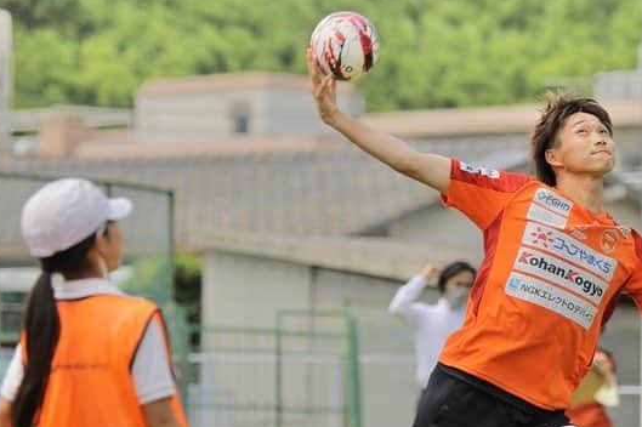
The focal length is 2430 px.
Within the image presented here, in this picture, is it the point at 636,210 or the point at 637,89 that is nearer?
the point at 636,210

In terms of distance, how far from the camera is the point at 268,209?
5236 centimetres

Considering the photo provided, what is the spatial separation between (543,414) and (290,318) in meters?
29.2

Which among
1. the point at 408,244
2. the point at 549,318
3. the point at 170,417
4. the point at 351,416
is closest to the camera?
the point at 170,417

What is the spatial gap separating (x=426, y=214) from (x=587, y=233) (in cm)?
3723

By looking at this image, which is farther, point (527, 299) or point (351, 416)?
point (351, 416)

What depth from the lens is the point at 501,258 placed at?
9166mm

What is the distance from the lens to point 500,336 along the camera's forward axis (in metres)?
9.14

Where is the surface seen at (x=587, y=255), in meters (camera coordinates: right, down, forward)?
(1.01, 0.16, 9.17)

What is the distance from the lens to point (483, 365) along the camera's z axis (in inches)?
361

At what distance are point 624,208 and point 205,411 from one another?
16.6 m

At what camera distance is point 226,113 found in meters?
78.5

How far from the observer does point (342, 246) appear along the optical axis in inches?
1486

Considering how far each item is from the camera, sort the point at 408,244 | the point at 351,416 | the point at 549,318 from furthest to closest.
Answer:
the point at 408,244 > the point at 351,416 > the point at 549,318

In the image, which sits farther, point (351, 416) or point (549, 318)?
point (351, 416)

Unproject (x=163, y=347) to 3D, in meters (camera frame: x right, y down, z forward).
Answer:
(-0.48, 0.41, 7.44)

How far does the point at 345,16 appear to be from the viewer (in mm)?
9318

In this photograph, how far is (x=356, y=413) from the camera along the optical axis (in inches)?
1317

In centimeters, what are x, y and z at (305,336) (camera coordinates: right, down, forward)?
(-23, 178, 3521)

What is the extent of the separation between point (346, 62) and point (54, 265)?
1.92m

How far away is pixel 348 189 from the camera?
2023 inches

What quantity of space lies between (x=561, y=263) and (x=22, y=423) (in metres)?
2.48

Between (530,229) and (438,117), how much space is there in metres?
70.6
